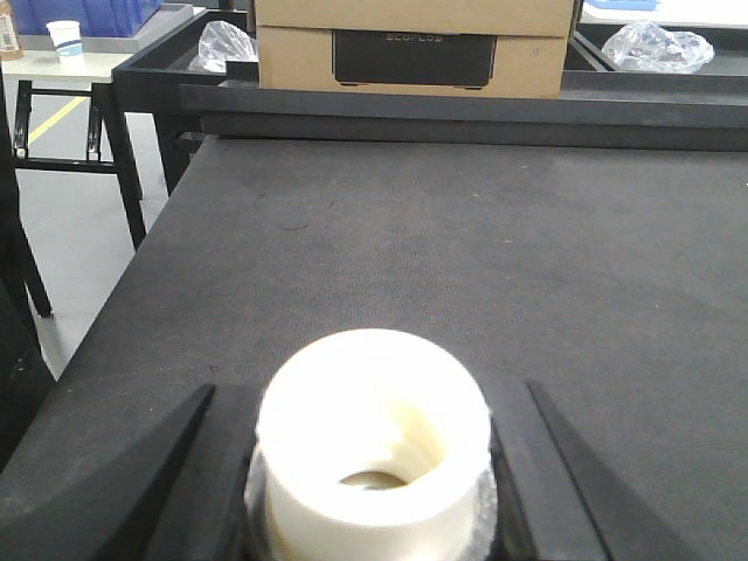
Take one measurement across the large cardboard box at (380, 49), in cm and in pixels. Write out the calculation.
True size ≈ 45.4 cm
Edge pixels: (260, 49), (565, 49)
Size in the image = 565 - 260 = 305 px
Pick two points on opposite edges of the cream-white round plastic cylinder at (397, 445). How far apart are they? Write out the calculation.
True size ≈ 3.5 cm
Edge pixels: (258, 445), (489, 445)
Size in the image = 489 - 258 = 231 px
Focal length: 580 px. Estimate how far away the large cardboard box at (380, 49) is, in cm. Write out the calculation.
Depth = focal length · true size / size in the image = 580 · 45.4 / 305 = 86.3 cm
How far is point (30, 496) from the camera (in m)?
0.40
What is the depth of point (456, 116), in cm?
89.6
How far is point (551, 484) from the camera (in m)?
0.08
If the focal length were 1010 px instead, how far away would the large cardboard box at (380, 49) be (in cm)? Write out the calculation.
Depth = focal length · true size / size in the image = 1010 · 45.4 / 305 = 150.3 cm
